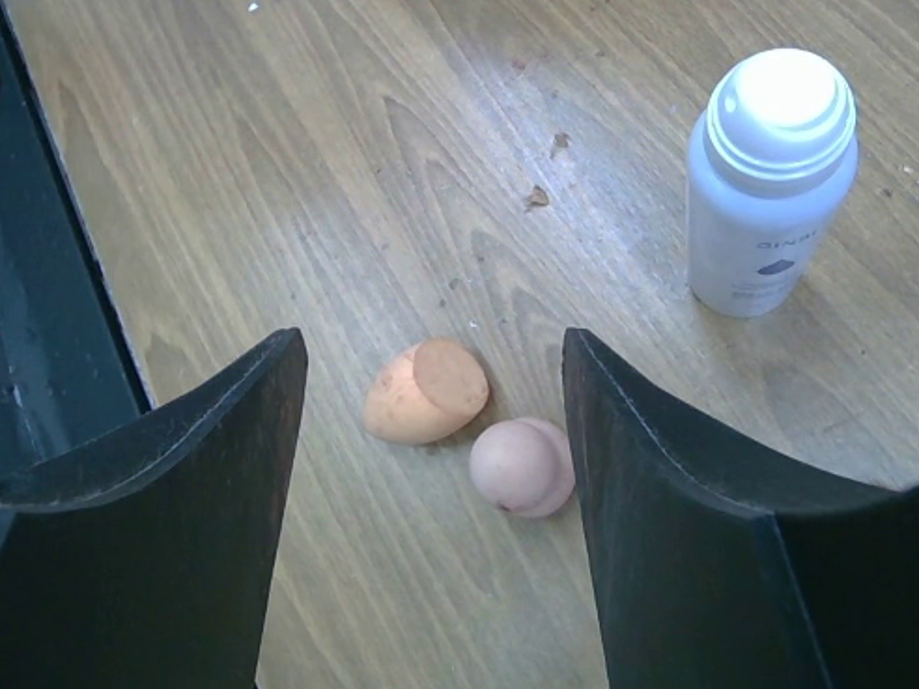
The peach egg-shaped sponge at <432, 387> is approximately 3.7 centimeters in width.
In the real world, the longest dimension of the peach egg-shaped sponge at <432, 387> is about 5.4 centimeters.
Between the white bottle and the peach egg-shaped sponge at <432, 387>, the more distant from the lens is the peach egg-shaped sponge.
